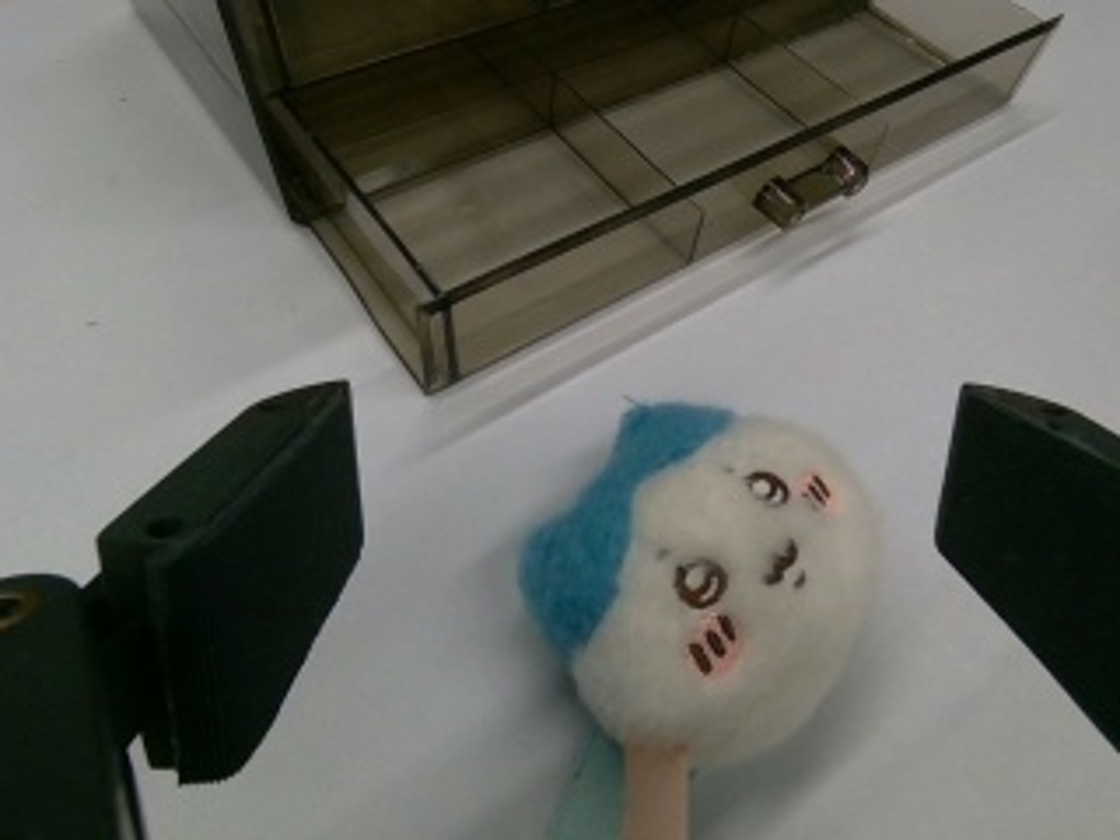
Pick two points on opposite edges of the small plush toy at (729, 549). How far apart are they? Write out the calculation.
True span ≈ 6.1 cm
Edges: (600, 718), (816, 438)
Span in pixels = √((816 - 600)² + (718 - 438)²) = 354 px
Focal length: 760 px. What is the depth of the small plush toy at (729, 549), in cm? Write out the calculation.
Depth = focal length × true span / span in pixels = 760 × 6.1 / 354 = 13.1 cm
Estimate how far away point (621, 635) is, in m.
0.117
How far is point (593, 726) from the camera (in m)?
0.137
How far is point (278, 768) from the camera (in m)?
0.129
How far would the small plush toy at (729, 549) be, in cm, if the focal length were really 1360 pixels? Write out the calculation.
Depth = focal length × true span / span in pixels = 1360 × 6.1 / 354 = 23.4 cm
